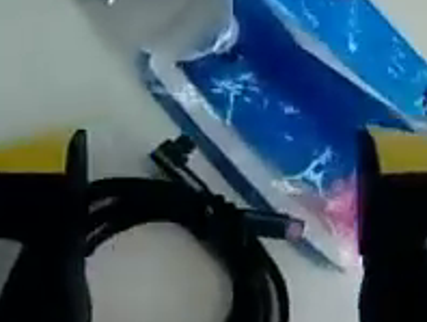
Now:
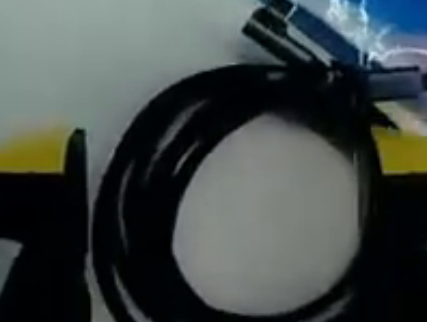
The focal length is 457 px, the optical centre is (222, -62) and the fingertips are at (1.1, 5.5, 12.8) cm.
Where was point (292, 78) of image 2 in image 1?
[185, 199]
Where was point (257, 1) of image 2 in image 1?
[175, 128]
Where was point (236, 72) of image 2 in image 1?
[140, 186]
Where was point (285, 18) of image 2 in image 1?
[186, 154]
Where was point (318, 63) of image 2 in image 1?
[207, 194]
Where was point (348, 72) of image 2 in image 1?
[227, 210]
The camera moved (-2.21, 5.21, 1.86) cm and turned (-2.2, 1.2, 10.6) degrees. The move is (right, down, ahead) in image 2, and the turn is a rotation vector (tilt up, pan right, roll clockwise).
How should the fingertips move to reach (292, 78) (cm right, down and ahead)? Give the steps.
In image 1: (185, 199)
Lens distortion: too large to triangulate
Estimated depth: about 13.6 cm
Right of the camera: about 2.1 cm
Down from the camera: about 4.4 cm
From the fingertips = (right, down, depth) - fingertips = (2.1, 4.4, 13.6) - (1.1, 5.5, 12.8) = (1.0, -1.1, 0.8) cm
Between the fingers? maybe
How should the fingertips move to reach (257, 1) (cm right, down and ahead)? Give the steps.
In image 1: (175, 128)
Lens distortion: too large to triangulate
Estimated depth: about 16.3 cm
Right of the camera = (x - centre x) * depth / focal length = (257 - 222) * 16.3 / 457 = 1.2 cm
Down from the camera = (y - centre y) * depth / focal length = (1 - (-62)) * 16.3 / 457 = 2.2 cm
From the fingertips = (right, down, depth) - fingertips = (1.2, 2.2, 16.3) - (1.1, 5.5, 12.8) = (0.1, -3.3, 3.5) cm
Between the fingers? no
